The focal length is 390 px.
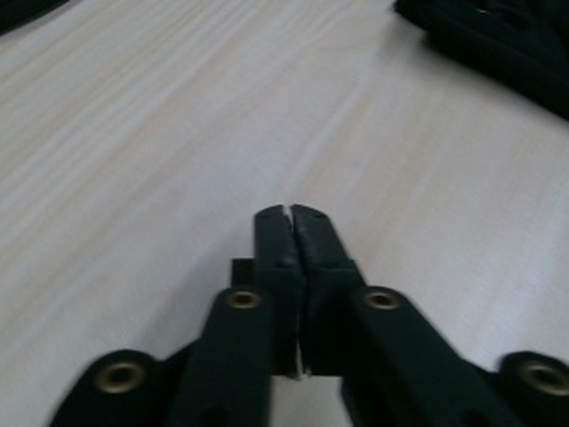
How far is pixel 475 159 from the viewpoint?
15.7 cm

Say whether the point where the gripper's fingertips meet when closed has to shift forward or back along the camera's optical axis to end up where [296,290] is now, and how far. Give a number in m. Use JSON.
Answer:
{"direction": "back", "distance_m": 0.034}

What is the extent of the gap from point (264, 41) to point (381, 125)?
2.61 inches

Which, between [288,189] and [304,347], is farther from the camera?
[288,189]

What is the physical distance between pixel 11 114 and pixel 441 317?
0.18m

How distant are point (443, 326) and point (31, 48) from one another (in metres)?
0.20

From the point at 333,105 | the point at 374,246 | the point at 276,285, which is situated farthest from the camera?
the point at 333,105

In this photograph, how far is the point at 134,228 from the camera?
13.5cm

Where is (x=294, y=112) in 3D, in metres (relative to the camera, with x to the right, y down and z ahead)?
(0.004, -0.042, 0.160)

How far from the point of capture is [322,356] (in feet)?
0.27

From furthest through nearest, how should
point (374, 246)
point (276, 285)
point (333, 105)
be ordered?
point (333, 105) → point (374, 246) → point (276, 285)

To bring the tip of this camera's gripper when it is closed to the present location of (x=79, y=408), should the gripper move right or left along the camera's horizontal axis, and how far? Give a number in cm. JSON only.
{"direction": "left", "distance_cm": 2.8}

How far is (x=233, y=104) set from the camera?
0.16m

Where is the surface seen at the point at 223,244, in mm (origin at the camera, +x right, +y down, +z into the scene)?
(-22, 11, 135)

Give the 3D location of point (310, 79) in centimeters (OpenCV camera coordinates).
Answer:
(1.1, -5.8, 16.8)

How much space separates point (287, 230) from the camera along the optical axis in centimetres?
9.3

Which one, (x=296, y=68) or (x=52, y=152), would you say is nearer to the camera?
(x=52, y=152)

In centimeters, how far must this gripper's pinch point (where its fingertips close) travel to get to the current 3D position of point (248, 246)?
2.6

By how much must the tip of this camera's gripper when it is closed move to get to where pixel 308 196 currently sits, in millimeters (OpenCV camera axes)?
(8, -14, 31)

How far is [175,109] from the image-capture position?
0.16m

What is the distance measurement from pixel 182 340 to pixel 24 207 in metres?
0.08

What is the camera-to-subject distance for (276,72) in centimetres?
16.9

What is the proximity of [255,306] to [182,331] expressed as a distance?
0.06 metres

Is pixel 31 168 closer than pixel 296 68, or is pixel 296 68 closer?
pixel 31 168

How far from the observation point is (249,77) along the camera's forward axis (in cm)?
16.6

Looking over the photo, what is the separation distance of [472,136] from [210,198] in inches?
4.24

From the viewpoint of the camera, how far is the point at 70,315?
12.1 cm
